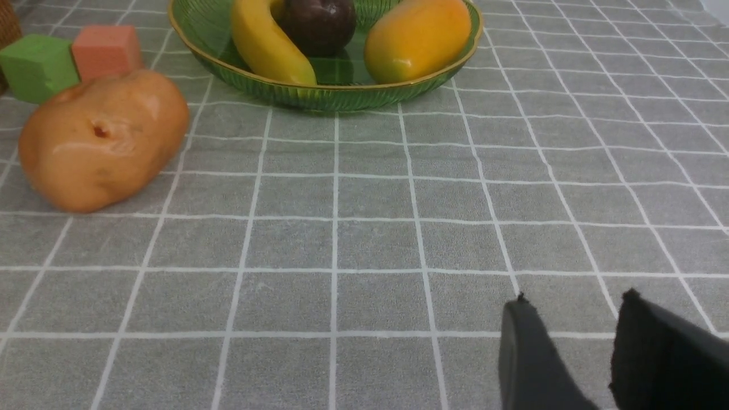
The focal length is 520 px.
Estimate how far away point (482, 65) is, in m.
0.452
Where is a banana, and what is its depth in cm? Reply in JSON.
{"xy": [267, 42], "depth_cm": 38.2}
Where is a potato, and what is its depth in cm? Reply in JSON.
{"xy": [103, 139], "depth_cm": 26.9}
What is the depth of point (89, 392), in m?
0.219
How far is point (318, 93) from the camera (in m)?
0.354
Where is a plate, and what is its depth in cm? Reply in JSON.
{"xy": [342, 98], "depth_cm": 36.1}
